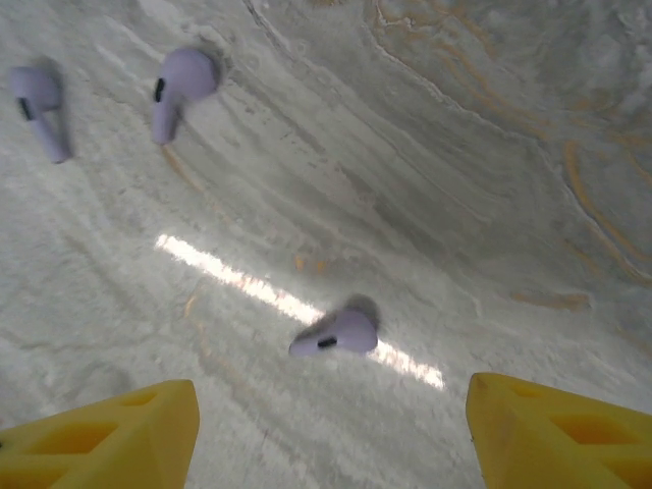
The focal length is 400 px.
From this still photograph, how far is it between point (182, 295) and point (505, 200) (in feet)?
0.397

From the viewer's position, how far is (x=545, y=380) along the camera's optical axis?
0.135 metres

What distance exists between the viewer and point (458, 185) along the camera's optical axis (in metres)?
0.126

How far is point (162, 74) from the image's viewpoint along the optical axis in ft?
0.406

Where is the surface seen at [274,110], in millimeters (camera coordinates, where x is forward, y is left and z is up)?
(131, 17, 45)

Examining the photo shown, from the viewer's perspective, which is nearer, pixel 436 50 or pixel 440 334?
pixel 436 50

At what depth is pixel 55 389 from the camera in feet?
0.584

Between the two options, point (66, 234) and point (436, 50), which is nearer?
point (436, 50)

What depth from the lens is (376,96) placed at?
12.5cm

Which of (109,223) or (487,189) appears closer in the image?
(487,189)

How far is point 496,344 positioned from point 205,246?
4.31 inches

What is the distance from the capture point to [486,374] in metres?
0.088

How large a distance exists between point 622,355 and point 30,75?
0.729 feet

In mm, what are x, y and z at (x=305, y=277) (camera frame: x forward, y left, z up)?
(143, 8, -12)

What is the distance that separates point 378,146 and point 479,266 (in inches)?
2.03

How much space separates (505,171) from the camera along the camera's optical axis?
0.123 m

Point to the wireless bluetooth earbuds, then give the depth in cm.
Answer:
(337,333), 13.3 cm

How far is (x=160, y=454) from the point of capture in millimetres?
76
